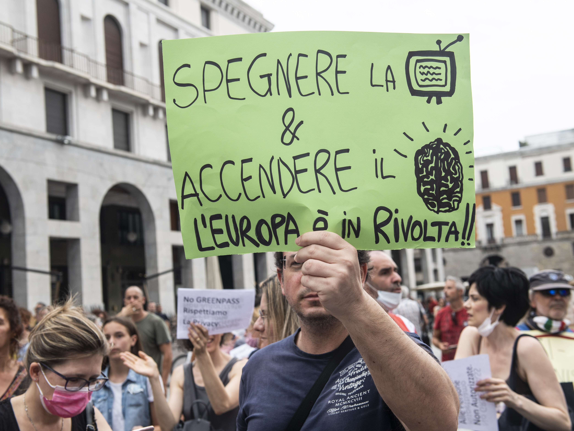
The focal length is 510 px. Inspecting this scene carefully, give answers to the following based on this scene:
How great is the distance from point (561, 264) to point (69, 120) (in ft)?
175

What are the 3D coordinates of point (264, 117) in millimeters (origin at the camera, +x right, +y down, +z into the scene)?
(-78, -334, 1733)

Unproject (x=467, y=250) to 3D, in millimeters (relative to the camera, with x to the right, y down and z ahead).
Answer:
(20472, 4012, 57230)

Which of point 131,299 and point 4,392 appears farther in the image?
point 131,299

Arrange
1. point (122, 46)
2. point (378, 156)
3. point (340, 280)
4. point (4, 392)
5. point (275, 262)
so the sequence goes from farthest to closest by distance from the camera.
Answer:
point (122, 46) > point (4, 392) > point (275, 262) > point (378, 156) > point (340, 280)

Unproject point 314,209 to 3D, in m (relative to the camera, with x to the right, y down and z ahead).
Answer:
(0.09, -0.02, 1.65)

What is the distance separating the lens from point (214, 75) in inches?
70.8

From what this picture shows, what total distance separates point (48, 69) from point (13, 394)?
55.5 feet

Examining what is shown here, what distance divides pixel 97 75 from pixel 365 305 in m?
20.4

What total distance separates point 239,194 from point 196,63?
1.66ft

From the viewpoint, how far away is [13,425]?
2404mm

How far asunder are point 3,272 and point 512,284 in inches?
785

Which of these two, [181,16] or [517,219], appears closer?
[181,16]

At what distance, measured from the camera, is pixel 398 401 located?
1372 millimetres

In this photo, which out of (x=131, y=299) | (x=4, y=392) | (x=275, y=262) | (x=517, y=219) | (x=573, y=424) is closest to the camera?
(x=275, y=262)

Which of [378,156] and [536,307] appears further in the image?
[536,307]

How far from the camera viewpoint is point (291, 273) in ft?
6.06

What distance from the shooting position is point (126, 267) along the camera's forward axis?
2404 centimetres

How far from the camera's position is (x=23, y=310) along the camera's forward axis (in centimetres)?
585

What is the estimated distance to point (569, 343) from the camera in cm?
348

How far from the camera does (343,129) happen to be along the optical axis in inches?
67.7

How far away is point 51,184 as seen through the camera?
20489 millimetres

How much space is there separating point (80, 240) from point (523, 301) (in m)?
17.4
